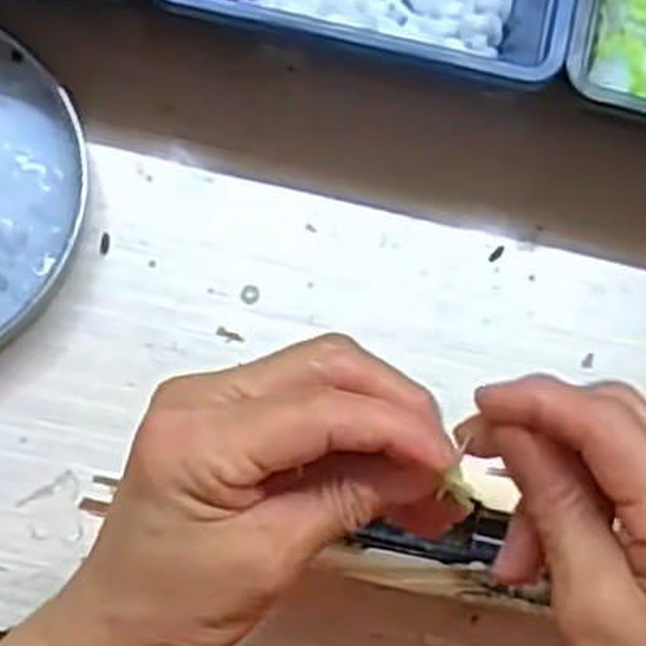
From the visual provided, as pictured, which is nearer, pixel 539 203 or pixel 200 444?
pixel 200 444

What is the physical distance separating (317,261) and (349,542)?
0.110 m

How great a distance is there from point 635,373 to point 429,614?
12.3 cm

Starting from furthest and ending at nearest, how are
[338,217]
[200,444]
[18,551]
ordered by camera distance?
[338,217] → [18,551] → [200,444]

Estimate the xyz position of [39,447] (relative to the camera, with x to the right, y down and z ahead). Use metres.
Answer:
(-0.099, 0.044, 0.366)

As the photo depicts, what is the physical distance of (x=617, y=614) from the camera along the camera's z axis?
23.4cm

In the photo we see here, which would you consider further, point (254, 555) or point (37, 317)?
point (37, 317)

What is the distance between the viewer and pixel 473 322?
1.253ft

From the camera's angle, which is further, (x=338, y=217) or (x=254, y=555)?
(x=338, y=217)

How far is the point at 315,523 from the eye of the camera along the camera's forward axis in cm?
26.0

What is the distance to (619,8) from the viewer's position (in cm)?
39.4

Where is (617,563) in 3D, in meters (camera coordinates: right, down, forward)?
(0.073, 0.059, 0.240)

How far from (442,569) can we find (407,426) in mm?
98

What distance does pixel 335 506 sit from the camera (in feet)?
0.866

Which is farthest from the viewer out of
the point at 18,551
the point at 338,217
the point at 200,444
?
the point at 338,217

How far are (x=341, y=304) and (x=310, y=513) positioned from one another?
0.448 feet

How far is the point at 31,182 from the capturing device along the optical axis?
1.241ft

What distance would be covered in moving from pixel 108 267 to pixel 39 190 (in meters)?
0.036

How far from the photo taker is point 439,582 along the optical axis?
13.25 inches

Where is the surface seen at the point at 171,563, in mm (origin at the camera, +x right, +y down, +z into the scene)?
(-37, 60, 253)

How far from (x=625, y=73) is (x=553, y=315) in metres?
0.097

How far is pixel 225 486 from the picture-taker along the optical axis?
0.821ft

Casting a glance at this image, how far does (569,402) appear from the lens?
248 millimetres
